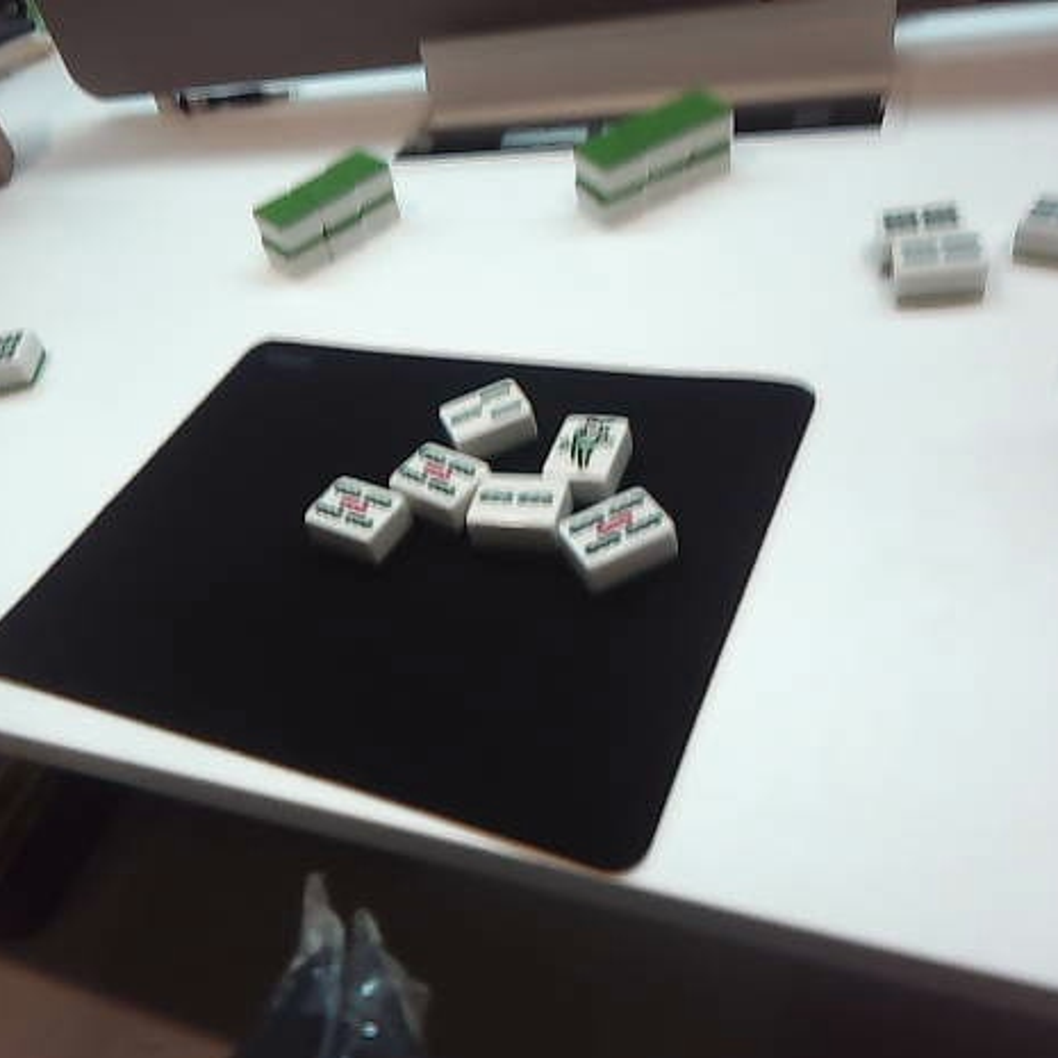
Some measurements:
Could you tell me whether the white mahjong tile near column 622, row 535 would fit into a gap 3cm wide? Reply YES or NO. NO
